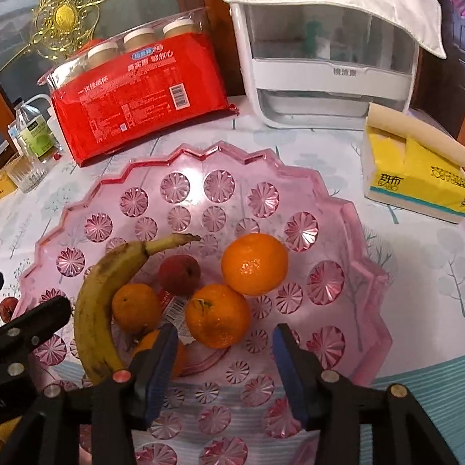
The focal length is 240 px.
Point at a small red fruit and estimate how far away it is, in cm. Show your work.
Location: (180, 272)
Edge pixels: (157, 275), (200, 275)
Size in the image = 200 - 157 = 43 px
Physical size ~ 3.4 cm
Depth = focal length * physical size / size in the image = 240 * 3.4 / 43 = 19.0 cm
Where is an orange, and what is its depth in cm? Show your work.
Location: (256, 260)
Edge pixels: (220, 264), (287, 264)
Size in the image = 287 - 220 = 67 px
Physical size ~ 4.5 cm
Depth = focal length * physical size / size in the image = 240 * 4.5 / 67 = 16.1 cm
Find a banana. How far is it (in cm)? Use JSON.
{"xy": [116, 269], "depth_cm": 18.4}
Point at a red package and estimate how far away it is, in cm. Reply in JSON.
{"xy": [154, 87], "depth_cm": 29.2}
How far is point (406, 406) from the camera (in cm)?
5.4
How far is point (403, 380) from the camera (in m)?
0.137
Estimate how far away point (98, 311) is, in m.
0.166
